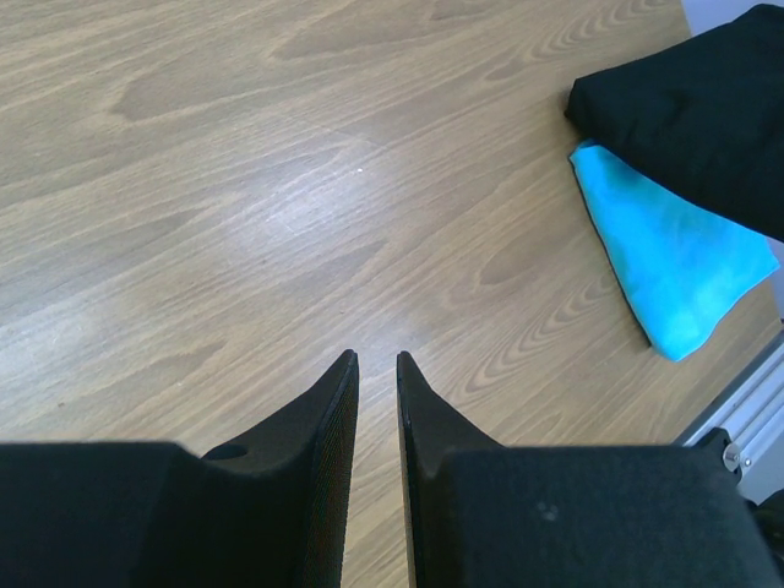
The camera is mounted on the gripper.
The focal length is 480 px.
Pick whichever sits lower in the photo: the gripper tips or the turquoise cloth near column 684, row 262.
the gripper tips
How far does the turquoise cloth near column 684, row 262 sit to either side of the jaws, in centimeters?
right 27.7
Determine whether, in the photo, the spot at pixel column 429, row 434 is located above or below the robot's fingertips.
below
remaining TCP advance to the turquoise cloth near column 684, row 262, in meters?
0.231
